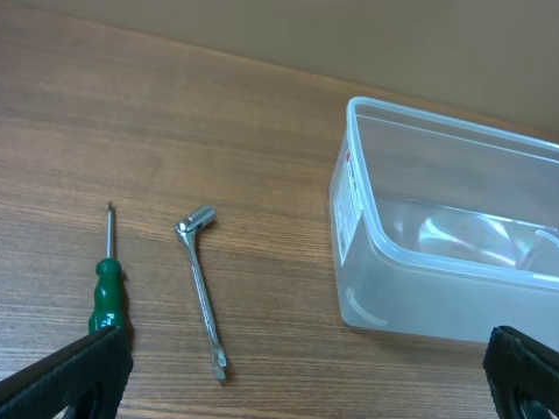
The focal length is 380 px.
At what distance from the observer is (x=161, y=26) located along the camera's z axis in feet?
1.85

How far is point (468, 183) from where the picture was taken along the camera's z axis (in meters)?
0.38

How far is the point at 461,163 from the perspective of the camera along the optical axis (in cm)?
36.2

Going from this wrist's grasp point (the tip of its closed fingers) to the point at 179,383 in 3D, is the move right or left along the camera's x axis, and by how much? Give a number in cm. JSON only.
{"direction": "left", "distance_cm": 6.5}

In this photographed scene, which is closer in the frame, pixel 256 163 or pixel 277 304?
pixel 277 304

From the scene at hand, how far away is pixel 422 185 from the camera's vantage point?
38.4 centimetres

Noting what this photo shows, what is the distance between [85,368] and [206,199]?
10.53 inches

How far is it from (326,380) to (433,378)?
0.262 ft

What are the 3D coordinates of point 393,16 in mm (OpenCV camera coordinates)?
(165, -280, 534)

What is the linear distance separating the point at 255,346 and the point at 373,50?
1.600ft

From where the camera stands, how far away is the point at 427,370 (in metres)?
0.26

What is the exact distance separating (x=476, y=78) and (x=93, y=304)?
62.0 centimetres

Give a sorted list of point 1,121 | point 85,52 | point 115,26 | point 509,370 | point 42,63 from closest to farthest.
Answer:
point 509,370 < point 1,121 < point 42,63 < point 85,52 < point 115,26

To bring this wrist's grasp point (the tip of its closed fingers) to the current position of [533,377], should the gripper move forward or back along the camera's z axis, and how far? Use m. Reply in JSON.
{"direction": "back", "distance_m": 0.023}

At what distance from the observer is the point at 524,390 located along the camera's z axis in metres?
0.07

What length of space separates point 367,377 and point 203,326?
11.6cm

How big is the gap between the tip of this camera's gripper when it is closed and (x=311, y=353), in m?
0.17

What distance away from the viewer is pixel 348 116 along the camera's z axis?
30.3cm

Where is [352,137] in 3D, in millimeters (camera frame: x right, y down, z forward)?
(55, -54, 279)

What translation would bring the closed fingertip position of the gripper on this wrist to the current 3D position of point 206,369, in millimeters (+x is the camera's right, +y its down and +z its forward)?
(-51, 64, 141)

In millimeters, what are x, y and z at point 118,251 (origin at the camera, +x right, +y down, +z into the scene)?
(-117, 31, 286)

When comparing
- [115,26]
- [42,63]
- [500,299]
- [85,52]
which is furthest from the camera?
[115,26]

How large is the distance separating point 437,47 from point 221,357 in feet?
1.79

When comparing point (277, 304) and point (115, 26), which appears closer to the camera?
point (277, 304)

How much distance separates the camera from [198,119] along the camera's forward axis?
435 millimetres

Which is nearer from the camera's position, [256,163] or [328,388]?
[328,388]

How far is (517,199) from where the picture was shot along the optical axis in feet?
1.28
